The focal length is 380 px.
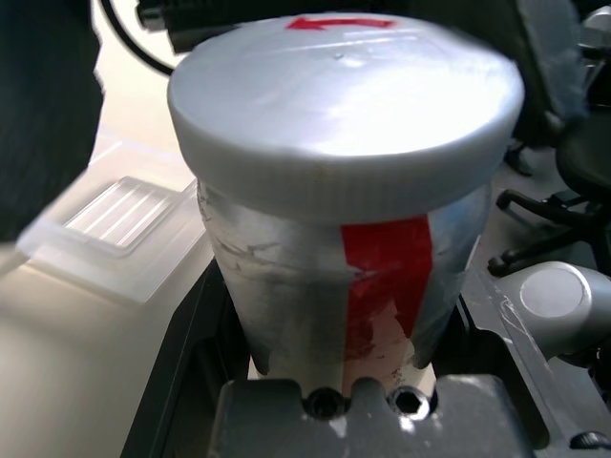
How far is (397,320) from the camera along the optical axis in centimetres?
6.9

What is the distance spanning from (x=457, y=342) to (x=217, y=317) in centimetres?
5.5

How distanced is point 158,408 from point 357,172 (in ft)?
0.177

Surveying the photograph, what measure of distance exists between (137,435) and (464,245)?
0.063 m

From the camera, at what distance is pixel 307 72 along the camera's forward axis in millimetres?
62

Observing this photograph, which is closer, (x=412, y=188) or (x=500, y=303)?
(x=412, y=188)

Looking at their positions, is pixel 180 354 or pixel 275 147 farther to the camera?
pixel 180 354

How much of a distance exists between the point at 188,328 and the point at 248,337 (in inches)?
0.56

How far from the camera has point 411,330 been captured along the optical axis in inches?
2.88

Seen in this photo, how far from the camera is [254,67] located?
64 millimetres

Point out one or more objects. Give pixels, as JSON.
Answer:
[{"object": "box", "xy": [123, 224]}]

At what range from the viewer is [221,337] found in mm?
82

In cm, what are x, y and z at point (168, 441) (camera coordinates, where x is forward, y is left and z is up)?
(6.3, 2.3, -3.5)

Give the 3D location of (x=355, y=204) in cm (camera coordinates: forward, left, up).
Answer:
(5.2, -0.7, 0.4)

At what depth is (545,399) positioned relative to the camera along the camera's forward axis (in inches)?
2.60

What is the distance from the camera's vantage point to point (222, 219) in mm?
63

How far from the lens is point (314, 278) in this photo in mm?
61
